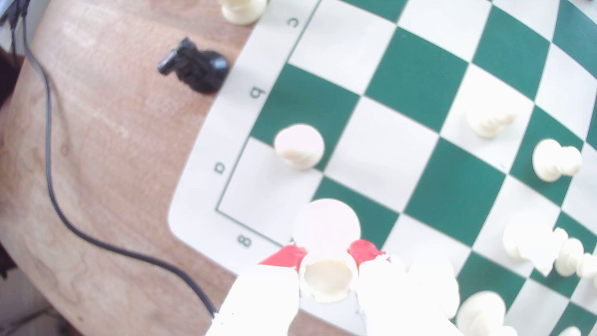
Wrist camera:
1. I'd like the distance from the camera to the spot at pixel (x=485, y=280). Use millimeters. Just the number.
150
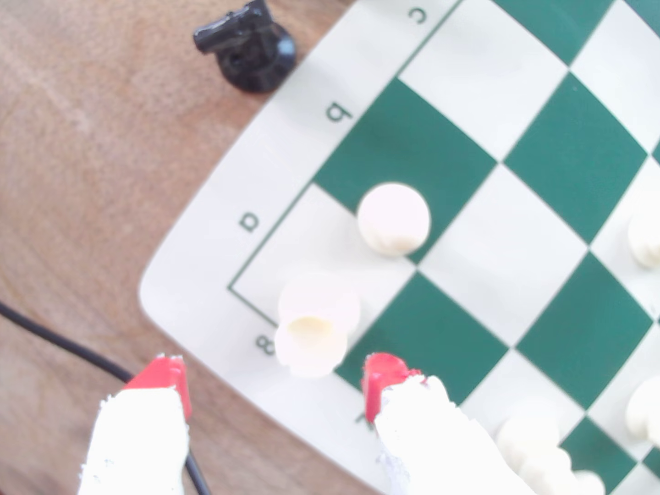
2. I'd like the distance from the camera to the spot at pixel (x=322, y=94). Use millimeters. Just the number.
142
